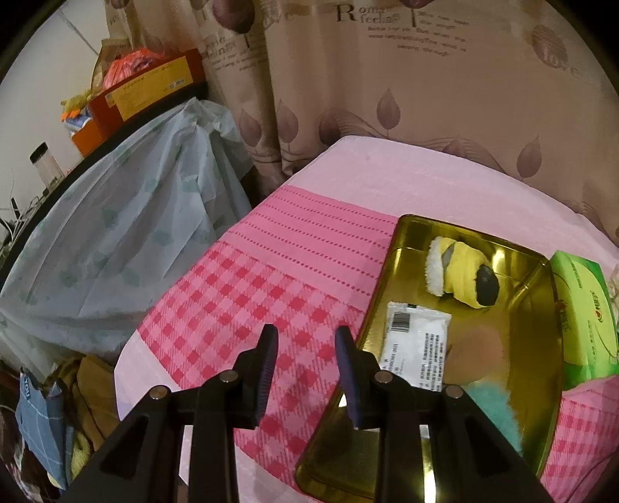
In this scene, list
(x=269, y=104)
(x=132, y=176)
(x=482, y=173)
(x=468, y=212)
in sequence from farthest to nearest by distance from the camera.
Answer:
(x=132, y=176)
(x=269, y=104)
(x=482, y=173)
(x=468, y=212)

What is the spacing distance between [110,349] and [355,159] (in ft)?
2.697

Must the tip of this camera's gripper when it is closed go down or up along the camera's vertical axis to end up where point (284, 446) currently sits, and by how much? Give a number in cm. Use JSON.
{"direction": "down", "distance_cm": 10.4}

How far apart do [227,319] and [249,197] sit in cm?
68.7

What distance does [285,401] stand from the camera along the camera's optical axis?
16.9 cm

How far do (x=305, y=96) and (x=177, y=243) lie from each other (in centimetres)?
50.9

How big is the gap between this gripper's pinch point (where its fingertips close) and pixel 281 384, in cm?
8.1

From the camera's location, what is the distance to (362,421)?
6.4cm

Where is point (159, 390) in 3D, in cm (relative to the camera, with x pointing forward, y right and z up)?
(6.3, -5.1, -4.3)

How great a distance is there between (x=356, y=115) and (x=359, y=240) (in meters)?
0.330

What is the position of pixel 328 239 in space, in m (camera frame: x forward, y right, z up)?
(0.270, 0.026, 0.031)

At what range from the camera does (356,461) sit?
128 mm

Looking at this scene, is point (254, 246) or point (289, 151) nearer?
point (254, 246)

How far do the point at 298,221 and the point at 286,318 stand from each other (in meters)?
0.133

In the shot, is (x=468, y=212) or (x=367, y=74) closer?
(x=468, y=212)

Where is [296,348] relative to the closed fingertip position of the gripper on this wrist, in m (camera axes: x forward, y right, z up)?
(0.067, -0.007, -0.036)

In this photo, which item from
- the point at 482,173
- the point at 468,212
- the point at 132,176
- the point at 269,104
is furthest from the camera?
the point at 132,176

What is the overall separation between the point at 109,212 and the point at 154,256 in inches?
7.44

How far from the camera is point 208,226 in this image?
24.80 inches

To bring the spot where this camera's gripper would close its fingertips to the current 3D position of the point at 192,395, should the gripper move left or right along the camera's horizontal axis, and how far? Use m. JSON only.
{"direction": "left", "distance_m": 0.039}

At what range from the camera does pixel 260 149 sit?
47.5 centimetres

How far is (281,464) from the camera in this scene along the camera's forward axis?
0.135 metres

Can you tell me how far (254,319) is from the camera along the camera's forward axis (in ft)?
0.730

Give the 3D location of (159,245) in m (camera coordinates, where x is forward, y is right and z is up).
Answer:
(0.582, -0.416, 0.058)

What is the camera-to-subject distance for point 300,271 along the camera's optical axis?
0.816ft

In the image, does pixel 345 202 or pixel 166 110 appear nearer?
pixel 345 202

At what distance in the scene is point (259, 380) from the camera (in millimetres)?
77
